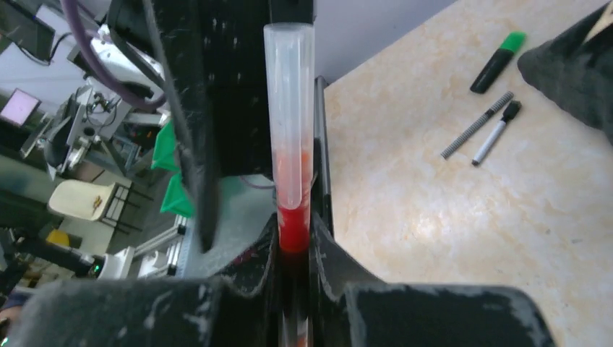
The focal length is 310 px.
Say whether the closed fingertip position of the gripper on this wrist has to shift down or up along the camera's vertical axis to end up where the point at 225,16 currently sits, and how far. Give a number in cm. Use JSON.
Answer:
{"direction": "up", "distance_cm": 9.0}

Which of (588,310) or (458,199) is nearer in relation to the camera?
(588,310)

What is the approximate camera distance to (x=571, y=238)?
1.088ft

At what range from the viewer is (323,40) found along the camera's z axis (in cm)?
73.6

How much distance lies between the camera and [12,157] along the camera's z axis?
397.9 cm

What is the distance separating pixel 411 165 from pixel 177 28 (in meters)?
0.445

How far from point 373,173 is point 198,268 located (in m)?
0.504

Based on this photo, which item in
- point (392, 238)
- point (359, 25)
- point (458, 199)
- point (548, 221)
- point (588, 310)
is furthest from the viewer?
point (359, 25)

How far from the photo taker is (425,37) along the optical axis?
2.047ft

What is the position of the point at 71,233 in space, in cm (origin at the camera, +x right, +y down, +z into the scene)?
(-326.4, 80.6, 428.5)

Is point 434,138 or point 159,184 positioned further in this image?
point 159,184

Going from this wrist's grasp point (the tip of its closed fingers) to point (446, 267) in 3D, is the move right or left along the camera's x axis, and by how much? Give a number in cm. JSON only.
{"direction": "right", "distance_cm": 18.6}

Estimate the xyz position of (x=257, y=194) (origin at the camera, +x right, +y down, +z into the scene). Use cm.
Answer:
(-11.8, 4.6, 75.4)

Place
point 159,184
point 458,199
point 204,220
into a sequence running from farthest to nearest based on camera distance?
1. point 159,184
2. point 458,199
3. point 204,220

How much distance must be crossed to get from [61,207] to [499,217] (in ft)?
12.681

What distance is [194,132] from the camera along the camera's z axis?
0.390 ft

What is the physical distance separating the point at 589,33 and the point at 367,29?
0.494m

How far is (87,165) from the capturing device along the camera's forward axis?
404.2 cm

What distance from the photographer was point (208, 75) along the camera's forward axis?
13.7cm

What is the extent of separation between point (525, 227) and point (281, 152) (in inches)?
15.40

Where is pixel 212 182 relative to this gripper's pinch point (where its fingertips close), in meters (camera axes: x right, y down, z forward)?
(-0.029, -0.018, -0.039)

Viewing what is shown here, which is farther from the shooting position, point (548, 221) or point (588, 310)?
point (548, 221)

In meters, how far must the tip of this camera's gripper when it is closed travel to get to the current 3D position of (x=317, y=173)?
0.495

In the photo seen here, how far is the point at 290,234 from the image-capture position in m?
0.105

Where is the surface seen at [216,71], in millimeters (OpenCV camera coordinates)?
(-40, -46, 138)

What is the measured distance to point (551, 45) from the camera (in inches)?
12.92

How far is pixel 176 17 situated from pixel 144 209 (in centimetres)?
382.3
